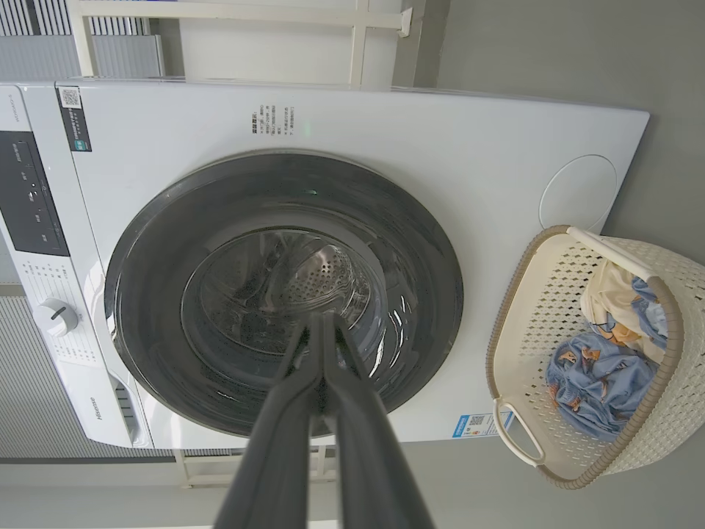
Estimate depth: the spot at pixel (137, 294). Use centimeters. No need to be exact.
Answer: 42 cm
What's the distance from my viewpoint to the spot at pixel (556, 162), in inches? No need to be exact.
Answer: 18 in
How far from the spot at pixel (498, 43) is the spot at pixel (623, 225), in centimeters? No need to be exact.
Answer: 49 cm
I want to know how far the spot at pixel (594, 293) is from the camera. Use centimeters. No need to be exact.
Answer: 46 cm
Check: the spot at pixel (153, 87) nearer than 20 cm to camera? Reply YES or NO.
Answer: NO
